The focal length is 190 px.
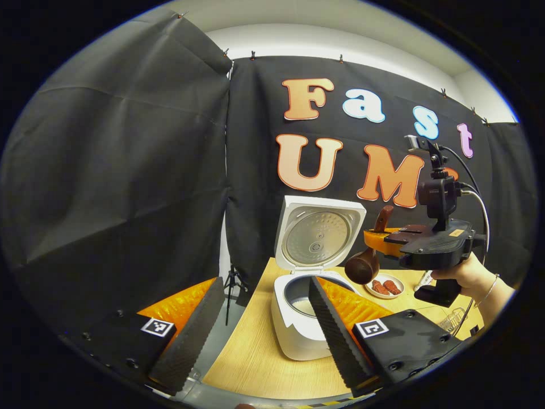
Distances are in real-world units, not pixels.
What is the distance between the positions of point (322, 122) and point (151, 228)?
93.7 centimetres

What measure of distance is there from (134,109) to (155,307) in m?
0.591

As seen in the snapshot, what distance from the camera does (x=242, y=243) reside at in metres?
1.092

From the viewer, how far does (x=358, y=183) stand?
847 millimetres

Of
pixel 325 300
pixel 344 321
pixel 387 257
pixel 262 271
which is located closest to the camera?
pixel 344 321

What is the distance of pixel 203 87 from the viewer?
64.6cm

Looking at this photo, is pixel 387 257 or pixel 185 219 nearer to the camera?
pixel 387 257

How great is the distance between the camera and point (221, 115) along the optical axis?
0.860 m

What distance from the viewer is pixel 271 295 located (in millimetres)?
574

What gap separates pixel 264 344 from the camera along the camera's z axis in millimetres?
336

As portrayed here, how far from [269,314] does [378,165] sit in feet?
2.906

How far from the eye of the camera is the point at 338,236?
491 millimetres

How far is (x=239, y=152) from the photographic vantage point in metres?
0.957

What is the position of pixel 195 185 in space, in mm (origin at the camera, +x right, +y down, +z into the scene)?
(-335, -95, 734)

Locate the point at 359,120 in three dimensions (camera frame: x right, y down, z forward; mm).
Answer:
(457, -503, 783)

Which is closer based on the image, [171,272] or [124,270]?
[124,270]

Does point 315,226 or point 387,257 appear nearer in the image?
point 387,257

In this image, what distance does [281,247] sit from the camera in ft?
1.547

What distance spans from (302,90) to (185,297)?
1.092m

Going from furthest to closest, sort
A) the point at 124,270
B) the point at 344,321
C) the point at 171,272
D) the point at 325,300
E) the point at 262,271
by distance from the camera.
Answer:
the point at 262,271 > the point at 171,272 > the point at 124,270 > the point at 325,300 > the point at 344,321

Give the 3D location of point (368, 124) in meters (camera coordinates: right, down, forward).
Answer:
(0.508, -0.476, 0.774)

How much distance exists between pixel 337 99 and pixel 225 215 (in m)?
0.996

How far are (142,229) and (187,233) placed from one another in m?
0.249
